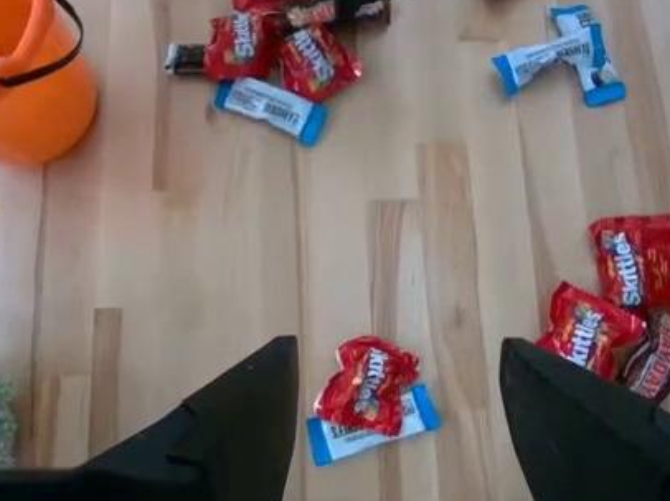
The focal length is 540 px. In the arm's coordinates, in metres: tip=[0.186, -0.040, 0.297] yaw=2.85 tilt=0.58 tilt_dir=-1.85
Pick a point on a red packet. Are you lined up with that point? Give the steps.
Red packet: at (636, 239)
Where the gripper would land: (371, 383)
Offset right in the picture ~ 0.208 m
Offset up in the picture ~ 0.110 m
Picture right, in the arm's axes = (cos(yaw), sin(yaw)) = (cos(2.85), sin(2.85)) = (-0.958, 0.287)
Picture up, in the arm's axes = (-sin(yaw), cos(yaw)) = (-0.287, -0.958)
Move = offset right * picture right + offset up * picture up = 0.208 * (-0.958, 0.287) + 0.110 * (-0.287, -0.958) = (-0.231, -0.046) m
Goal = tip + move = (0.186, -0.040) + (-0.231, -0.046) = (-0.045, -0.086) m
Distance to move = sqrt((-0.231)**2 + (-0.046)**2) = 0.236 m
Lined up (within 0.02 m)? 0.236 >= 0.02, so no
